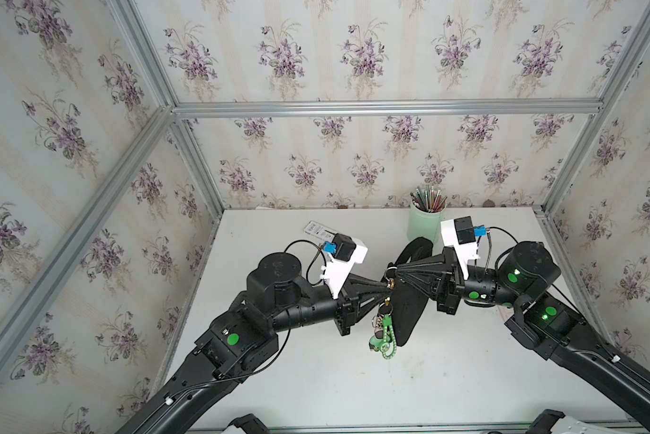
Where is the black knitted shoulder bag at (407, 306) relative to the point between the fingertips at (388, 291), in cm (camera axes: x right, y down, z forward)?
2.8, 1.9, -3.4
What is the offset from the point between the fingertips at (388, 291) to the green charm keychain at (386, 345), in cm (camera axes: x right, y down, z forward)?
-0.2, 10.4, 3.6
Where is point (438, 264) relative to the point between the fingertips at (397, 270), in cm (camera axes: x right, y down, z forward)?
6.4, -1.2, -2.3
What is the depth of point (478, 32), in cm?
85.2
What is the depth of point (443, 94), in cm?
97.2
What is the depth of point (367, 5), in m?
0.811
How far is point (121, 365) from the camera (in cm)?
80.1
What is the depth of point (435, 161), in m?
1.145
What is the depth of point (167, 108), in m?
0.929
